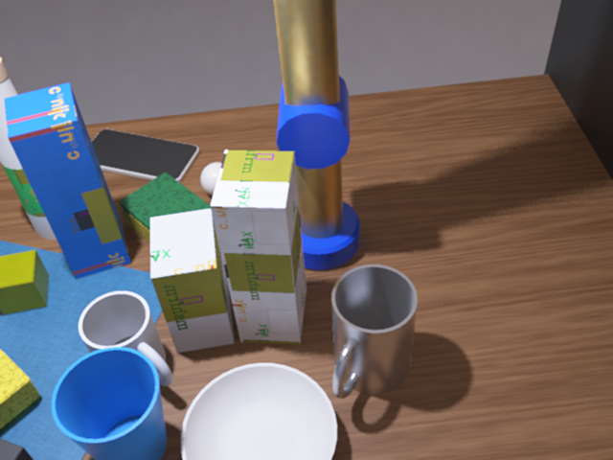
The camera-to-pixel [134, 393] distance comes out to 641 mm.
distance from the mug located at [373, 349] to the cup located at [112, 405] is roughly 251 mm
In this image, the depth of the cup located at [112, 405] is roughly 645 mm.
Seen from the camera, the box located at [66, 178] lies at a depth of 687 mm.
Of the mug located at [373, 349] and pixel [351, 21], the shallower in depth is the mug located at [373, 349].
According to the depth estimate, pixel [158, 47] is 2262 mm from the camera.
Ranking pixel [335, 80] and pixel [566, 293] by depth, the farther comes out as pixel [566, 293].
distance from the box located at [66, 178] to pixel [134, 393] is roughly 224 mm
